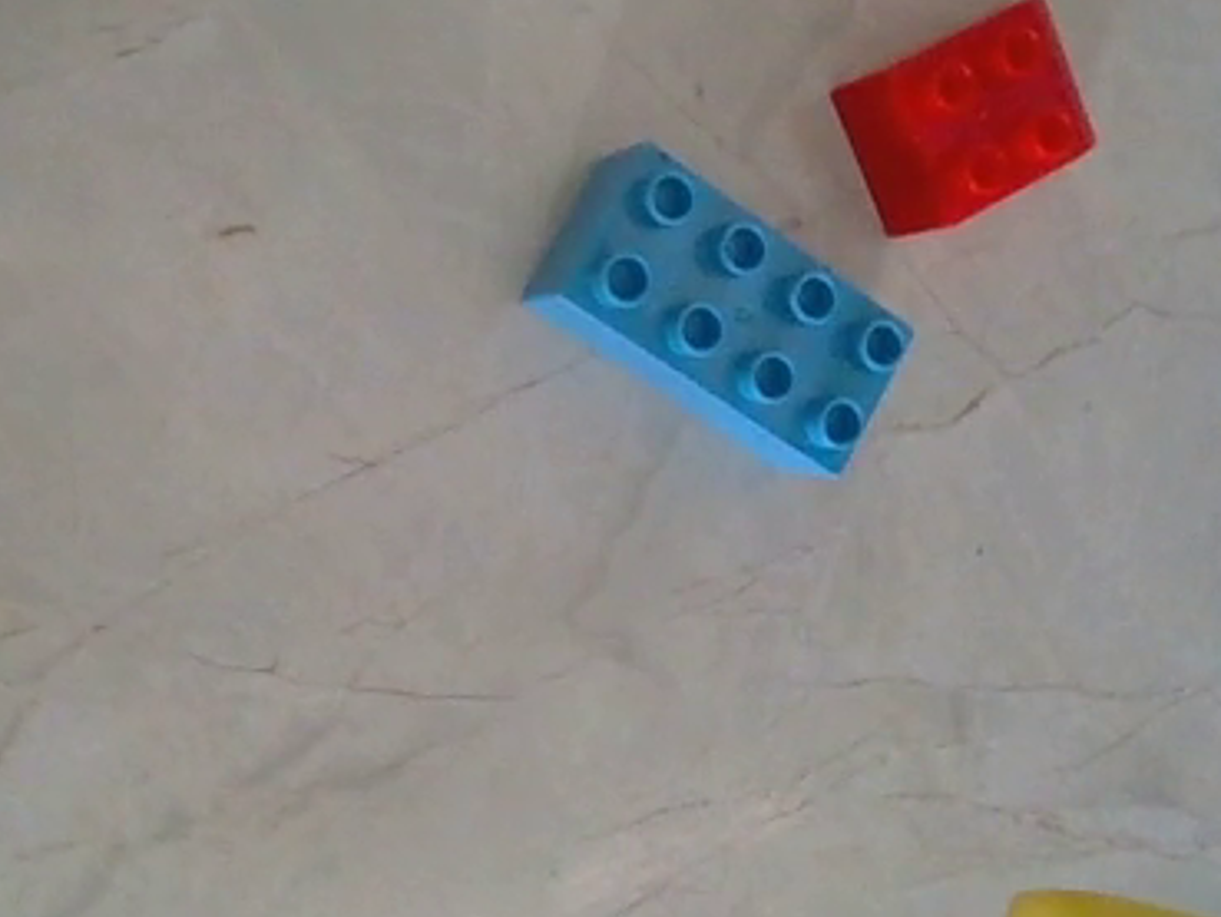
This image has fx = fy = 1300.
To correct an aim that landed on the loose blue brick at (723, 306) when the red brick at (971, 117) was the target, which way in the image should it move, left or right?
A: left
B: right
B
Suppose the camera were aimed squarely at the red brick at (971, 117). Which way, left or right, should it pan to center the loose blue brick at (723, 306)?
A: left
B: right
A
